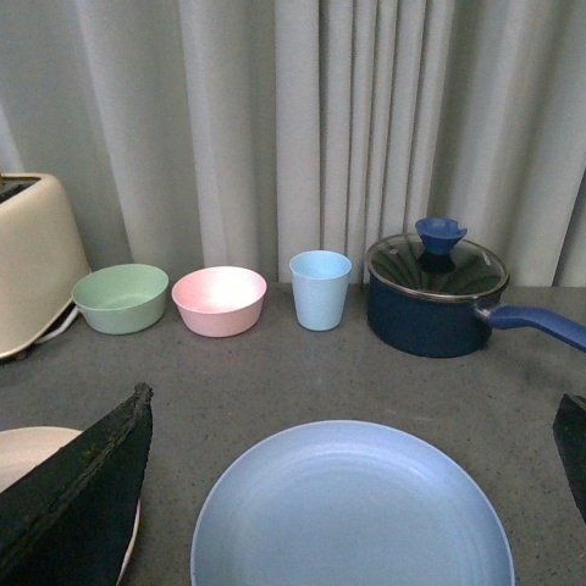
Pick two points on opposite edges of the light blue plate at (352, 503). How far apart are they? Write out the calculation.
Actual size: about 21.4 cm
Edges: (205, 503), (490, 503)
Apparent size = 490 - 205 = 285 px
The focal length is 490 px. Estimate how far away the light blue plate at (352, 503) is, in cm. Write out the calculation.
Distance = focal length * actual size / apparent size = 490 * 21.4 / 285 = 36.8 cm
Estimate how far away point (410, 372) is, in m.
0.542
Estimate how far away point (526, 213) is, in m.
0.678
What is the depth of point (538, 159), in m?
0.640
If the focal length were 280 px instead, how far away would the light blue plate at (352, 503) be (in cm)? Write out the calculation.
Distance = focal length * actual size / apparent size = 280 * 21.4 / 285 = 21.0 cm
